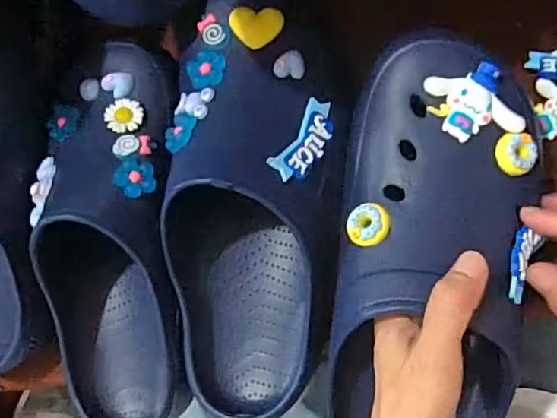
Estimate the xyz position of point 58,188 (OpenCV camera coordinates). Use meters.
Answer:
(-0.138, -0.012, 0.375)

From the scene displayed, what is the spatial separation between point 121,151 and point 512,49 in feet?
0.855

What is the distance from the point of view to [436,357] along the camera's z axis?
273 mm

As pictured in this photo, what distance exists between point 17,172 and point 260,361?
19.8cm

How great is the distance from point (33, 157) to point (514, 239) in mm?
305

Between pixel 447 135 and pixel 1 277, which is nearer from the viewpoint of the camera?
pixel 447 135

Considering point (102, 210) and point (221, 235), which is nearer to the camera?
point (102, 210)

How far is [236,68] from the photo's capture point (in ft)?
1.183

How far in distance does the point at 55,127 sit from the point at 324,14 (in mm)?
191

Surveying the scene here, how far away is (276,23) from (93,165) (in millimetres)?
144

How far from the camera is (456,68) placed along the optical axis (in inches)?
12.57

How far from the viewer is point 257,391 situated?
37.6 centimetres

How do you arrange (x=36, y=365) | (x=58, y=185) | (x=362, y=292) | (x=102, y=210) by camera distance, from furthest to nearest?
(x=36, y=365)
(x=58, y=185)
(x=102, y=210)
(x=362, y=292)

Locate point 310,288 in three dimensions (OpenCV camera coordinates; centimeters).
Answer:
(1.9, 4.7, 34.0)

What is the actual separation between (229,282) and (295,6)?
0.604 feet

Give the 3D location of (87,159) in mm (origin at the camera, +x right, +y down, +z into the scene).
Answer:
(-121, -31, 376)

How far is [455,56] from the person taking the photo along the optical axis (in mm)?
319

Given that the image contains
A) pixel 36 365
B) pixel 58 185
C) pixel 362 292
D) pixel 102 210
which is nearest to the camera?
pixel 362 292

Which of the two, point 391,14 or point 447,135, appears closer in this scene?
point 447,135

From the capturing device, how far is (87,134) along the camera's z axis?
1.253 ft

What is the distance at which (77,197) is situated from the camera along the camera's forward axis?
356 millimetres

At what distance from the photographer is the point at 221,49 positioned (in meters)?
0.364

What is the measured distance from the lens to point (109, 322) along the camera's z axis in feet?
1.338
